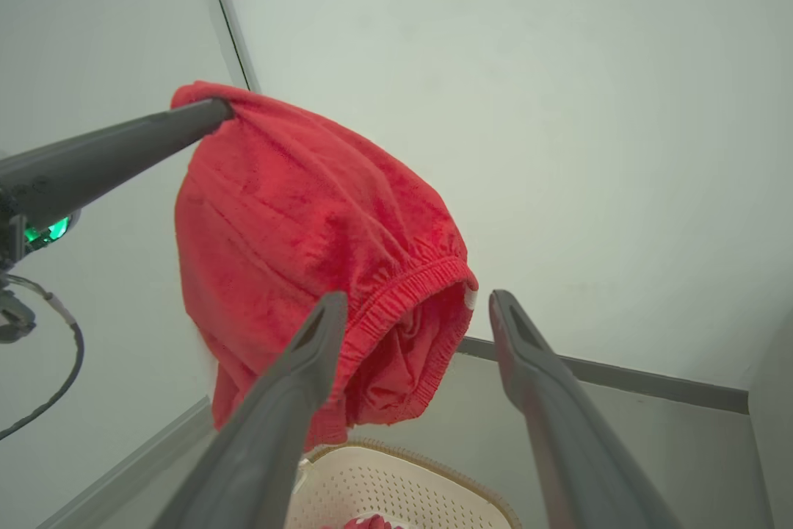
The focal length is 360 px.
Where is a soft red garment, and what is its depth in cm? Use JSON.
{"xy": [309, 219], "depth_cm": 15.6}
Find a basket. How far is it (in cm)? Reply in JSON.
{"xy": [364, 478], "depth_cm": 51.2}
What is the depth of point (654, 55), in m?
0.413
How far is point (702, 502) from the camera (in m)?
0.483
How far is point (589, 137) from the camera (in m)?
0.491
